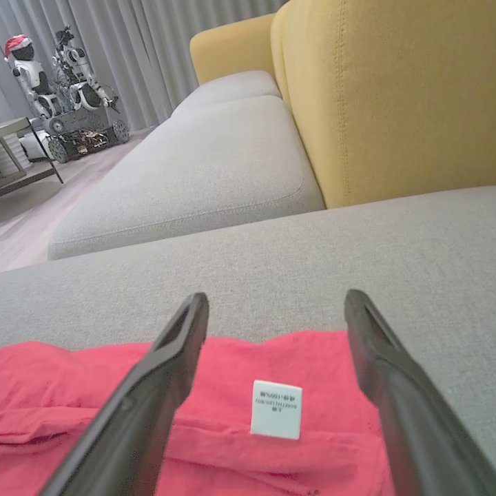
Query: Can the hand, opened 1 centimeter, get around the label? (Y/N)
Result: N
